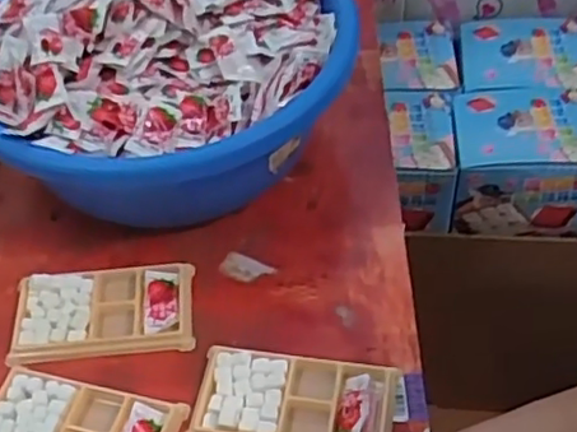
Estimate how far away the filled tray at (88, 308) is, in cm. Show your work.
Edges: (15, 321), (192, 306)
Actual size ≈ 13.7 cm
Size in the image = √((192 - 15)² + (321 - 306)²) = 178 px
Focal length ≈ 780 px
Depth = focal length × actual size / size in the image = 780 × 13.7 / 178 = 60.0 cm
